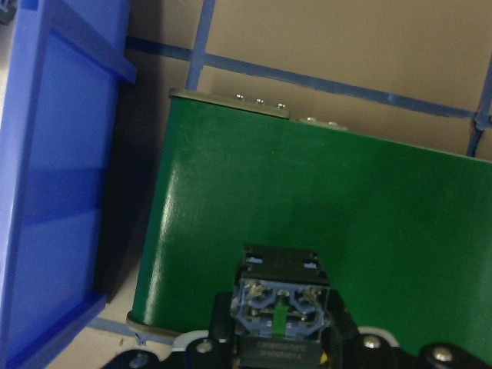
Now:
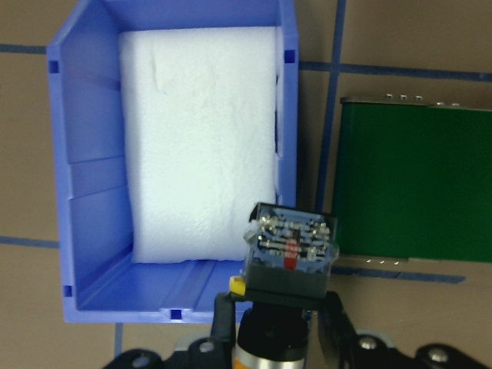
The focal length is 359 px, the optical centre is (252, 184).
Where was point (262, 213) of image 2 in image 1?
moved
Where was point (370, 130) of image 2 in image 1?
[202, 141]
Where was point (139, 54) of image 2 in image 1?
out of view
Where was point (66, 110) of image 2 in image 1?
out of view
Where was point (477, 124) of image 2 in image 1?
[359, 155]
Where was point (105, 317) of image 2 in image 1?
out of view
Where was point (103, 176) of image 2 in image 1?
out of view
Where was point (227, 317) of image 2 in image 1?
on the gripper
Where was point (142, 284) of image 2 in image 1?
out of view
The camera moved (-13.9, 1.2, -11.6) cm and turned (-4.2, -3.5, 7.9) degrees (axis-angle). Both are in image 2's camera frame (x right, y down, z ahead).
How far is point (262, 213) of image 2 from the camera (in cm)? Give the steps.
In image 1: it moved, so can't triangulate
Depth ≈ 16.6 cm
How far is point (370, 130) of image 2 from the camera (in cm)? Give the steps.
In image 1: (202, 141)
Lens distortion: small
Corrected for the turn = (202, 141) rotated by (4.2, 3.5, -7.9) degrees = (216, 120)
Parallax in x = 216 - 370 = -154 px
Pixels from centre = 216 - 252 = -36 px
Depth = (focal length * move right - pixels from centre * move ahead) / parallax = (359 * (-13.9) - (-36) * (-11.6)) / (-154) = (-4990.1 - 417.6) / (-154) = -5407.7 / (-154) = 35.1 cm
